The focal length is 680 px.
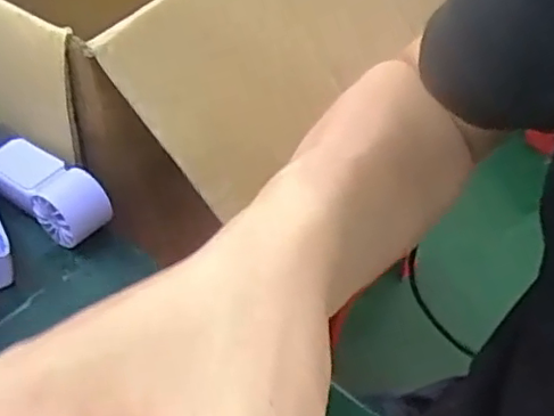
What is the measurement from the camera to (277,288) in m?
0.18

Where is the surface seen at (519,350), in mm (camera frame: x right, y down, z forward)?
(138, 81, 392)

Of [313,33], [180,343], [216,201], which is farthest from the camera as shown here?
[313,33]

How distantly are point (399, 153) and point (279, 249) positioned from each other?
13.4 centimetres

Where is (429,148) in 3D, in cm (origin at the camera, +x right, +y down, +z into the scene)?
(7.3, -2.8, 33.3)

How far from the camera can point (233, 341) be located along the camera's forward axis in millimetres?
160

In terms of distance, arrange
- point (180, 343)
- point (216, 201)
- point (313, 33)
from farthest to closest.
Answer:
point (313, 33), point (216, 201), point (180, 343)

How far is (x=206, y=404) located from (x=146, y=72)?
0.919 feet

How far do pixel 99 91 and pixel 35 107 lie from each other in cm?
4.9

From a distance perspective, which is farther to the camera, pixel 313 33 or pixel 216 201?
pixel 313 33

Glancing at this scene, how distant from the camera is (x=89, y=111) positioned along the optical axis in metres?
0.43

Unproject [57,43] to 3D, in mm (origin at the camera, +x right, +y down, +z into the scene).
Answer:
(-125, -93, 388)

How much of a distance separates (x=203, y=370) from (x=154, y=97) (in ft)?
0.89

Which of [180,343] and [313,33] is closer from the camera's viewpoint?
[180,343]

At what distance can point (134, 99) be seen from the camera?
0.39 metres

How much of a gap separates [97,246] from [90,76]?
10.3 centimetres

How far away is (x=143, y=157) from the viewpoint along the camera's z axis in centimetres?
48.0

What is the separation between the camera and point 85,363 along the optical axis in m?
0.15

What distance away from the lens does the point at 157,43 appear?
39.7cm

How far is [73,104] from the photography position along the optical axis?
1.384 ft

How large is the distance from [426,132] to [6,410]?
0.24m

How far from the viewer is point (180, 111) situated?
41.1 cm
